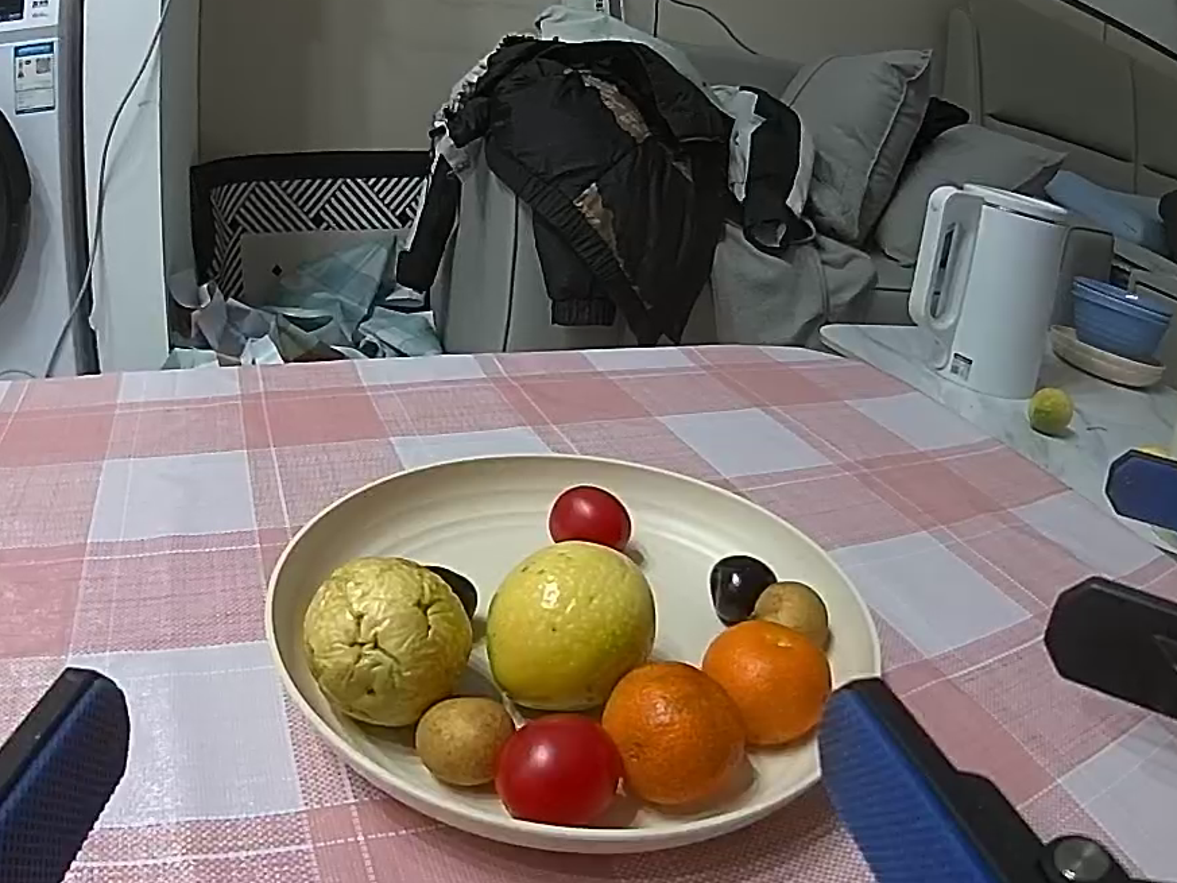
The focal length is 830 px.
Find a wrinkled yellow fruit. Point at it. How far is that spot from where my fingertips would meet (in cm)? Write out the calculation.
Where the fingertips would meet: at (469, 650), depth ≈ 13.1 cm
Wrinkled yellow fruit: at (387, 641), depth ≈ 21.0 cm
Ahead = object depth - fingertip depth = 21.0 - 13.1 = 7.9 cm
Right of the fingertips ≈ -2.1 cm
Down from the fingertips ≈ 1.9 cm
Straight-line distance = √(ahead² + right² + down²) = √(7.9² + (-2.1)² + 1.9²) = 8.4 cm
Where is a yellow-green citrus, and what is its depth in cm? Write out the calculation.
Pixel: (569, 623)
Edge pixels: (484, 627), (655, 627)
Size in the image = 655 - 484 = 171 px
Actual size ≈ 4.8 cm
Depth = focal length · actual size / size in the image = 830 · 4.8 / 171 = 23.3 cm
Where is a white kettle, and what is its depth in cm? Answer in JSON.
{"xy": [986, 286], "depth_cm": 77.9}
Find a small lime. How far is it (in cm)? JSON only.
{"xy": [1048, 407], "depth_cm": 69.3}
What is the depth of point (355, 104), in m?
1.703
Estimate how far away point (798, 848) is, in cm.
19.4
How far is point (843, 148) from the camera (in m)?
1.412
